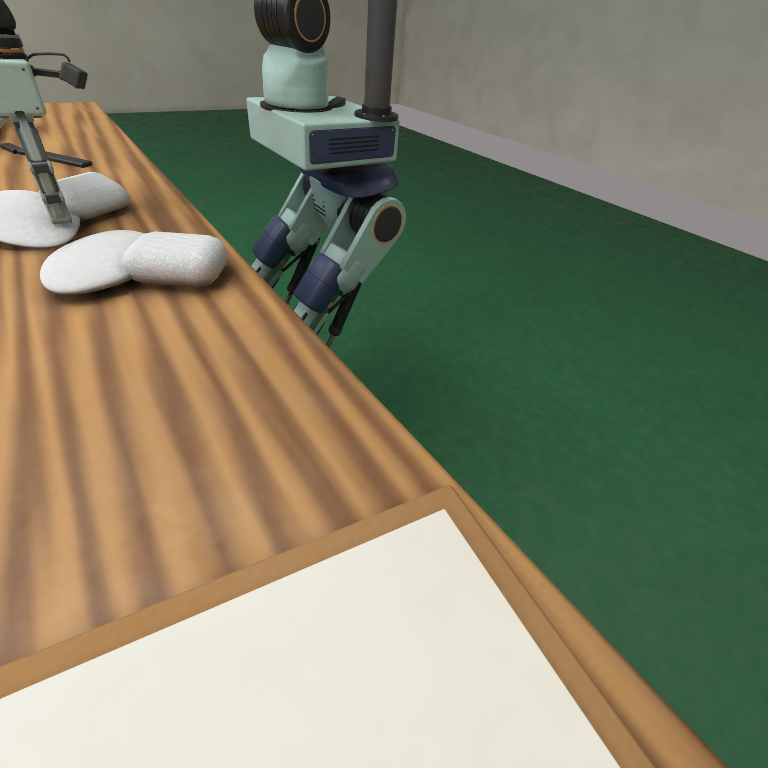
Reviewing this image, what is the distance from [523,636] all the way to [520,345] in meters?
1.753

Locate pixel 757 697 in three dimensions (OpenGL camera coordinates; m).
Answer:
(0.819, -0.688, -0.953)

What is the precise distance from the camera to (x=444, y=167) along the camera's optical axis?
158.08 inches

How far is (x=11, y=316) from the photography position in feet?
1.637

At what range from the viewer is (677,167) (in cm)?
387.1

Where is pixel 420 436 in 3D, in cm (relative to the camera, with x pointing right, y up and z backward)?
(12.3, -17.7, -146.1)

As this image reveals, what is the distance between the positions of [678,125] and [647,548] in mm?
4138

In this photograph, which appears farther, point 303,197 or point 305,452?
point 303,197

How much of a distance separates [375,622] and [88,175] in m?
0.833

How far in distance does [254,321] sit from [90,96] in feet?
18.646

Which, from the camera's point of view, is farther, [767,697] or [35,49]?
[35,49]

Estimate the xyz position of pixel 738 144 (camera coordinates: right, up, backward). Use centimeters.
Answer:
(284.3, 192.1, -348.3)

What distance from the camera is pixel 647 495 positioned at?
134.6cm

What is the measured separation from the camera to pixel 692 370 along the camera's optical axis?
6.128 ft

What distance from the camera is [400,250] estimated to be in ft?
8.430

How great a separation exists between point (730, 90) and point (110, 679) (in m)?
4.947

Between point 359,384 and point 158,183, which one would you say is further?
point 158,183

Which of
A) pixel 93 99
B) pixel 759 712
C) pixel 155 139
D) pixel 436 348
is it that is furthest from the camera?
pixel 93 99

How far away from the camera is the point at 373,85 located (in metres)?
0.827

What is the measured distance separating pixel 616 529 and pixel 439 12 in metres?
6.479

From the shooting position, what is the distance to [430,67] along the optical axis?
5.755 metres

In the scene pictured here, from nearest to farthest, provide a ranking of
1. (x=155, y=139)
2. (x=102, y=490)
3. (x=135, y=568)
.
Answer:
(x=135, y=568) → (x=102, y=490) → (x=155, y=139)

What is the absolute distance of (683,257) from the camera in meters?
2.813
